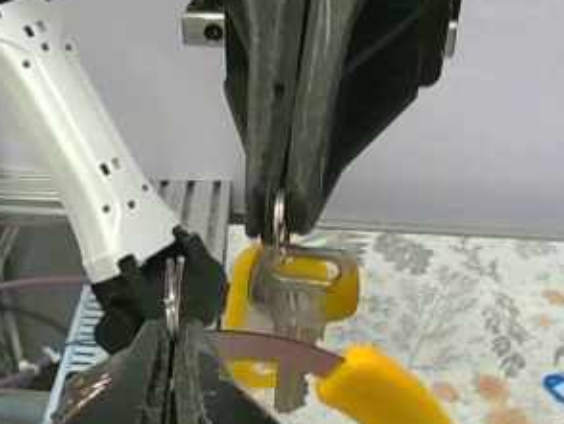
Input: How far does the surface at (141, 125) lie from the point of view of this shot?
Output: About 80.9 centimetres
Input: How far does the surface at (442, 127) lie from the point of view of this shot?
Output: About 81.0 centimetres
Input: How far does the surface at (117, 121) lie from the point of view of this shot?
Output: About 80.7 centimetres
Input: How far does the surface at (16, 227) lie from the point of view of this shot?
Output: About 76.7 centimetres
Input: How far does the surface at (361, 196) lie from the point of view of this shot?
Output: About 86.1 centimetres
Input: How far does the surface at (39, 131) lie from the point of view of this shot?
Output: About 48.6 centimetres
Input: Tell me how far it is between the surface at (16, 227) and the surface at (192, 275).
Output: About 33.3 centimetres
Input: If I'm looking through this camera, how far away is the surface at (192, 275)?
Output: About 51.8 centimetres
